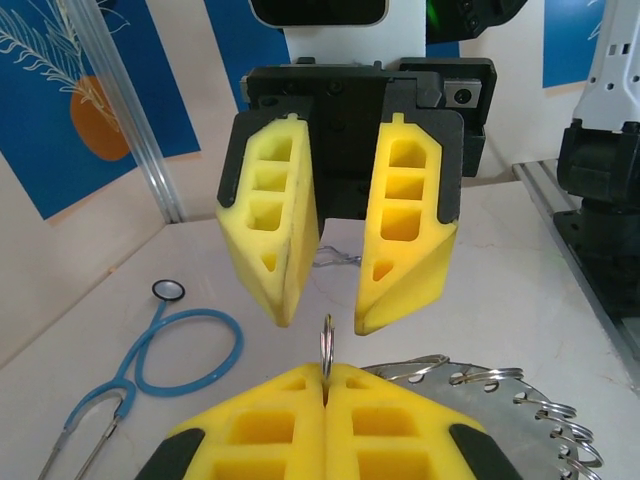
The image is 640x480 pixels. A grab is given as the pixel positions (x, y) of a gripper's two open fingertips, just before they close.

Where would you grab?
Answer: [[154, 311], [181, 278]]

